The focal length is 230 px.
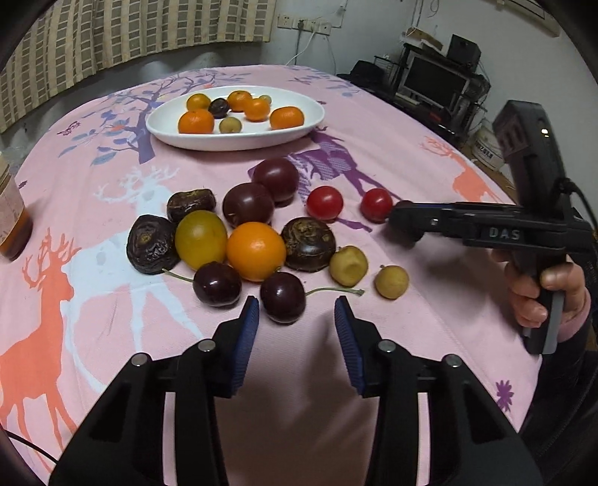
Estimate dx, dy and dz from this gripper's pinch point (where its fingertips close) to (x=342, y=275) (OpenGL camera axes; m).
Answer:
(0.031, 0.016, -0.018)

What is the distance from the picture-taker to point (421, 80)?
3.435ft

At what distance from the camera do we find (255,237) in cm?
13.5

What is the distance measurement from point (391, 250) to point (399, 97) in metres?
1.223

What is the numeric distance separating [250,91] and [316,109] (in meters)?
0.148

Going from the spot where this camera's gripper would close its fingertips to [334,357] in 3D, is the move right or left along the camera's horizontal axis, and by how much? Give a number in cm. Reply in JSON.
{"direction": "right", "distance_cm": 2.4}

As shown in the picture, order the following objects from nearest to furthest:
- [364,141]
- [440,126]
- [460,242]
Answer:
1. [460,242]
2. [364,141]
3. [440,126]

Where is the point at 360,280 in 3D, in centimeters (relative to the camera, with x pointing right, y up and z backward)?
(4.8, -2.6, -16.4)

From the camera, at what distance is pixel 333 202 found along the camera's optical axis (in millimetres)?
184

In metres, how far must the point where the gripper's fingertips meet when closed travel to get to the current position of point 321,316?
0.023

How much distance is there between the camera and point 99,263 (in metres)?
0.135

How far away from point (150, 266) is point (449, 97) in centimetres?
160.9

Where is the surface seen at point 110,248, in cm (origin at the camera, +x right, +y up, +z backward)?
(-15.4, -0.2, -14.5)

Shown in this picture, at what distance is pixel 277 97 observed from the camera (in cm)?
34.8

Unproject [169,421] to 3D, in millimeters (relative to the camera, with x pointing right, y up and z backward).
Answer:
(-71, -98, -85)

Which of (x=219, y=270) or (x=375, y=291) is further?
(x=375, y=291)

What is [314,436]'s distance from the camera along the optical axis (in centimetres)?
9.4

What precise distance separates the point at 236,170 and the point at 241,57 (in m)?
1.071

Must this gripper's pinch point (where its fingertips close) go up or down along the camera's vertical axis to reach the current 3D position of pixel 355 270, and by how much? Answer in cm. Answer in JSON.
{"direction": "up", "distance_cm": 1.9}

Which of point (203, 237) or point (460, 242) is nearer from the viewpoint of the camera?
point (203, 237)

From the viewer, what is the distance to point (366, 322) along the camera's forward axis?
9.2cm

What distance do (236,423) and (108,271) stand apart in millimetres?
141

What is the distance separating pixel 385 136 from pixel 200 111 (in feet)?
0.952

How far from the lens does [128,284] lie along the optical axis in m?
0.131

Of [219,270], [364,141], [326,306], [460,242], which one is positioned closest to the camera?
[219,270]

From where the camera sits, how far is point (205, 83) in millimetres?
415

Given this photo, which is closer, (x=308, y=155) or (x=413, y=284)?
(x=413, y=284)
